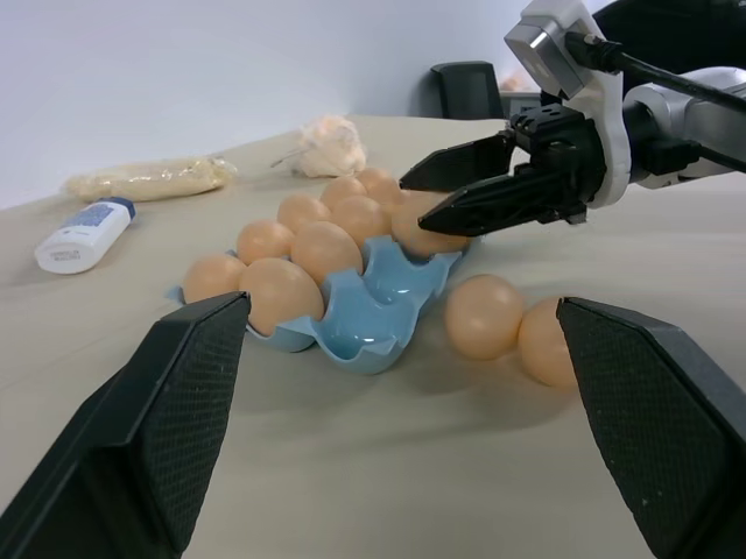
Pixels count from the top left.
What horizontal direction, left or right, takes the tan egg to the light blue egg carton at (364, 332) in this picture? left
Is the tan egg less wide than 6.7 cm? yes
